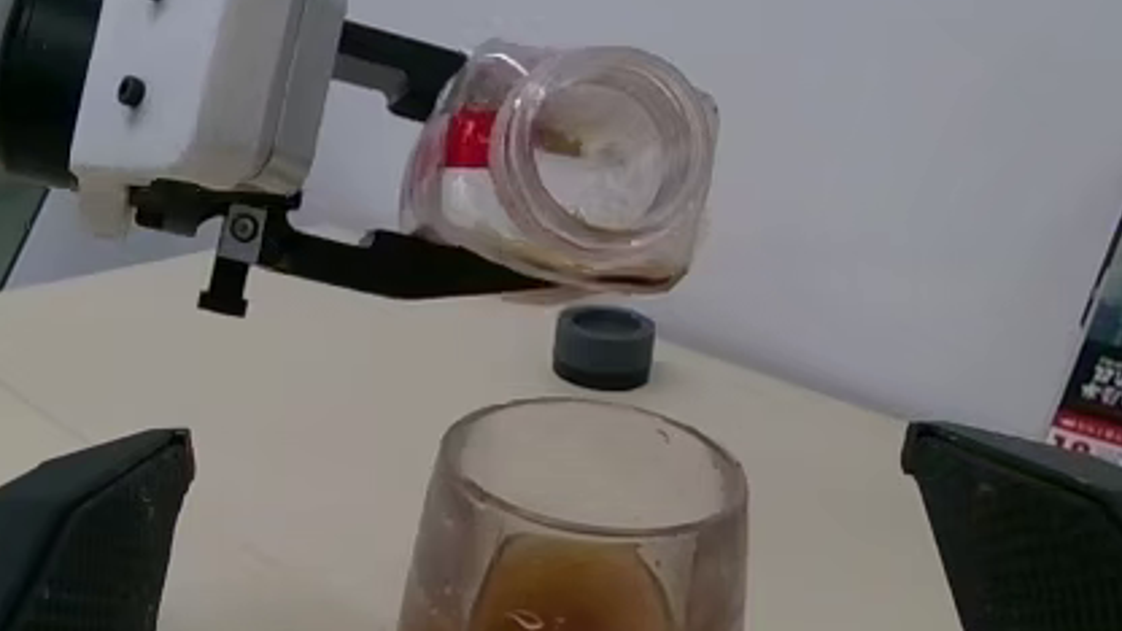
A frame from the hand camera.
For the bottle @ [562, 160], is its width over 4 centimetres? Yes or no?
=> Yes.
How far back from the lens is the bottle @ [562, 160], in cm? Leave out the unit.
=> 19.7
